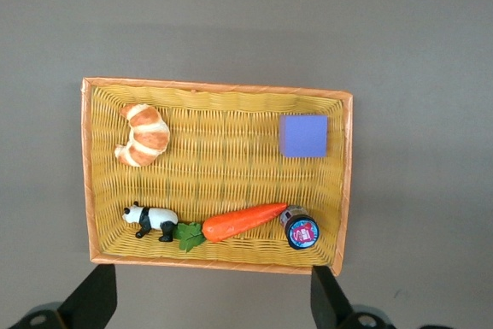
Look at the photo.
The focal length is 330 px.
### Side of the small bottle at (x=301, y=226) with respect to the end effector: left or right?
I'm going with right.

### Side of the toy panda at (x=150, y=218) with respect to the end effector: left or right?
I'm going with left.

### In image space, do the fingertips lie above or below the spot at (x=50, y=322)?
In the image, the fingertips are above the spot at (x=50, y=322).

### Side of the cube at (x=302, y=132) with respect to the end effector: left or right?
I'm going with right.

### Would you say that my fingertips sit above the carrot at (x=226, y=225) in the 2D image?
No.

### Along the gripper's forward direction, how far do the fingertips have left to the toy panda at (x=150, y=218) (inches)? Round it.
It's 14 in.

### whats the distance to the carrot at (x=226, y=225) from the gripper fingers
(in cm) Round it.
37 cm in a straight line.

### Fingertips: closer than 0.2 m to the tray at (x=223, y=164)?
No

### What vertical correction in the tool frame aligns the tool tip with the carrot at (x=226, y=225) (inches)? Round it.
You'd move 3 in down.

